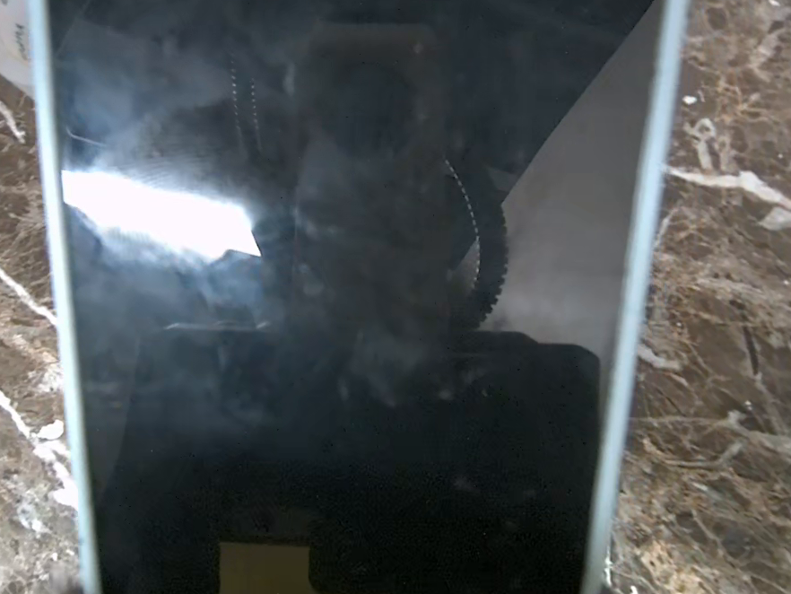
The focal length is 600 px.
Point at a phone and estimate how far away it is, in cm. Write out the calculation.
Location: (357, 31)
Edge pixels: (60, 323), (639, 323)
Apparent size = 639 − 60 = 579 px
Physical size ≈ 7.5 cm
Distance from the camera = focal length × physical size ÷ apparent size = 600 × 7.5 ÷ 579 = 7.8 cm
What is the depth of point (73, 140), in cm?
7.5
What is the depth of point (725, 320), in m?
0.223
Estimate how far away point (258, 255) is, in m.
0.079
